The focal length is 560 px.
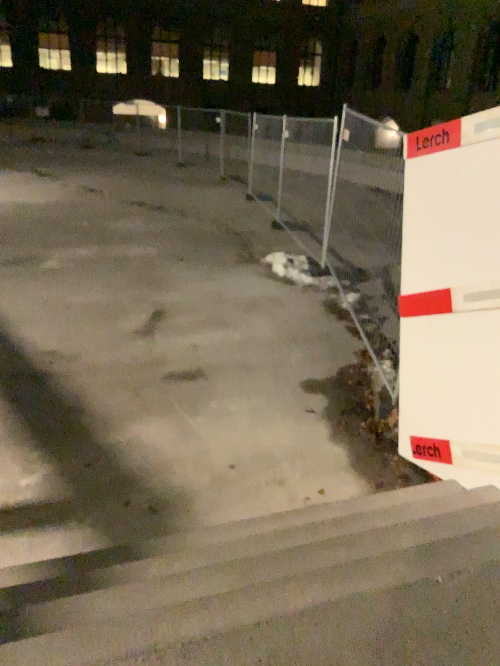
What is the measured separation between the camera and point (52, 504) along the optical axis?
3.20m

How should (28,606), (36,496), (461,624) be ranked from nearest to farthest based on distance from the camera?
(461,624) < (28,606) < (36,496)

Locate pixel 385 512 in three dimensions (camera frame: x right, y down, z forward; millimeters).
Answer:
(639, 876, 2621)

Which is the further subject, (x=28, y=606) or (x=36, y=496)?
(x=36, y=496)

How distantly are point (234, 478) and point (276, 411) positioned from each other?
0.89 metres

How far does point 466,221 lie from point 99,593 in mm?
2598

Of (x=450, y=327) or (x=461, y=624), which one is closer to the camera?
(x=461, y=624)

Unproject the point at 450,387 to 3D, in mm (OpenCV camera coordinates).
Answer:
(1213, 373, 3367)

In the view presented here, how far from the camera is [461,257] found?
3205mm

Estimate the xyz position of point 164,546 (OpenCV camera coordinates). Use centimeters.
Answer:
(-39, 102, 259)

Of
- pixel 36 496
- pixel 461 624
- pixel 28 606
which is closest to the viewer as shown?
pixel 461 624

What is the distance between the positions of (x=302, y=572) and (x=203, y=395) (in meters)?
2.46

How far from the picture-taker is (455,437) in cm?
335

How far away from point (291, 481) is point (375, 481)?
0.53 metres

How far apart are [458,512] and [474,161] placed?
5.98ft

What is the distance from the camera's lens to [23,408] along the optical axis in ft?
13.3

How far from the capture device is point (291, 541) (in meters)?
2.45

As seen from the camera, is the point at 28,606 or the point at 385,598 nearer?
the point at 385,598

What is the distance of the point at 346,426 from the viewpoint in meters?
4.11

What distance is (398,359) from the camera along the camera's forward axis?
381cm

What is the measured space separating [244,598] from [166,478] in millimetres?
1701

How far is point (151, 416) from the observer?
4117 millimetres

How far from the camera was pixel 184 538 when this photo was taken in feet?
8.79
